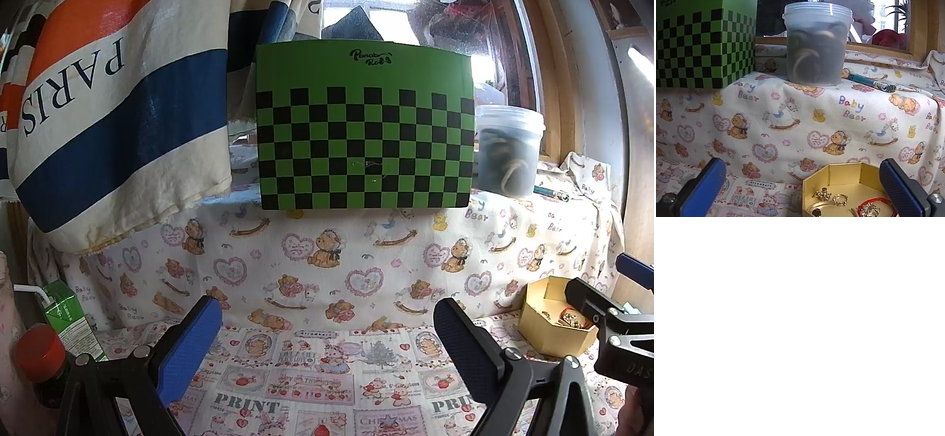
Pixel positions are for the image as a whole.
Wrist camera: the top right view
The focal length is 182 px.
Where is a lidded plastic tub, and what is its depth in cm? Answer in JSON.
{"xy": [816, 43], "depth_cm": 21.1}
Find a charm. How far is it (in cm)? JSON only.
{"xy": [876, 209], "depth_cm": 19.1}
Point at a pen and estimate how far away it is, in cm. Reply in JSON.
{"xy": [873, 83], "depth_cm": 24.0}
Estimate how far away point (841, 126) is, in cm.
22.3
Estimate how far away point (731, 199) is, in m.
0.206
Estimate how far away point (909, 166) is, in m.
0.232
